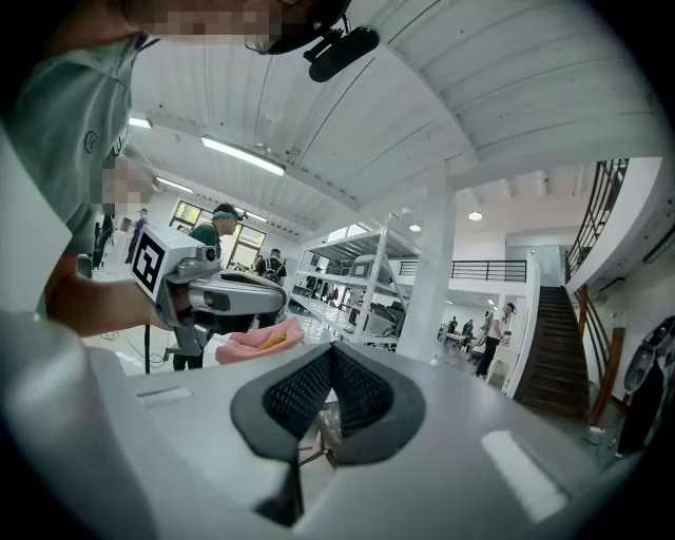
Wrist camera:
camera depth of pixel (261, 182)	3.04 m
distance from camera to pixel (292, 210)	4.07 m
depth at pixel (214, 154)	2.24 m
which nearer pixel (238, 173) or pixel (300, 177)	Pixel (300, 177)
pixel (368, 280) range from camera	1.20 m
